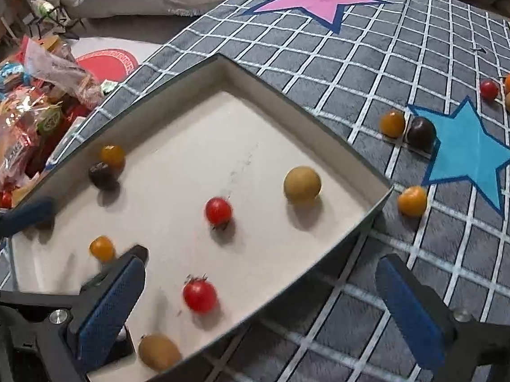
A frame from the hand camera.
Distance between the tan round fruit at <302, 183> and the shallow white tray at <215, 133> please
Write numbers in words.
ten centimetres
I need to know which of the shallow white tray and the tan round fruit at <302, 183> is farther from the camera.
the shallow white tray
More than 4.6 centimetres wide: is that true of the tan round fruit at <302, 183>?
nope
